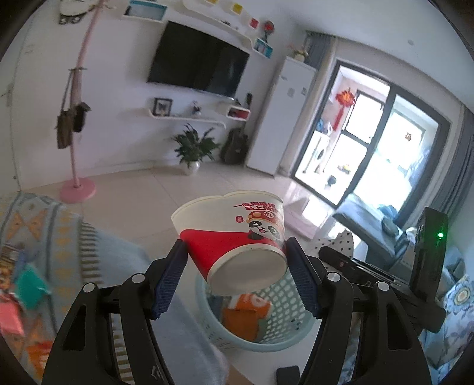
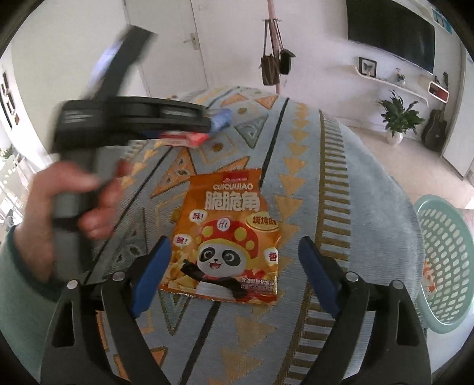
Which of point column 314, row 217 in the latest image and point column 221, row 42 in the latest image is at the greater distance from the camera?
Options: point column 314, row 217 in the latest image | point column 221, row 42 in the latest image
point column 221, row 42 in the latest image
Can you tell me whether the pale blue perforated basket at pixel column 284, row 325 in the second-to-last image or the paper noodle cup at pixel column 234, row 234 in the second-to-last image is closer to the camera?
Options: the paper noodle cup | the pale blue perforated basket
the paper noodle cup
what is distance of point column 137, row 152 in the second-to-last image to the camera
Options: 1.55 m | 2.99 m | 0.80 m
1.55 m
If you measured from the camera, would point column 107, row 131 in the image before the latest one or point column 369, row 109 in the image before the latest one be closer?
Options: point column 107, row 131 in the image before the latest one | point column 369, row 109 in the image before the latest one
point column 107, row 131 in the image before the latest one
